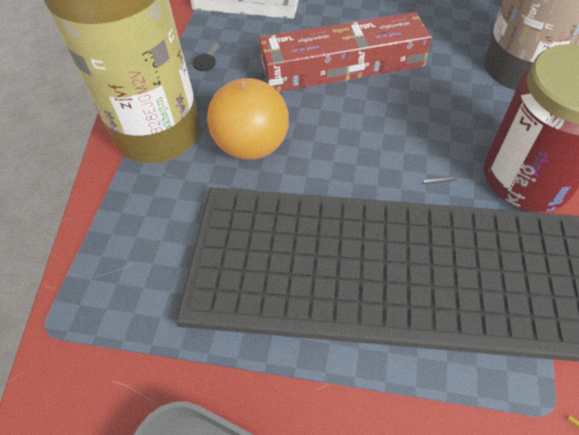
What depth would a depth sensor at the camera report for the key at (206, 59)?
=> Approximately 0.573 m.
How far is it from the key at (206, 59) over to the keyboard at (412, 277)?
=> Approximately 0.343 m.
Guess how far the jar at (559, 125) is from the lens.
=> Approximately 0.363 m.
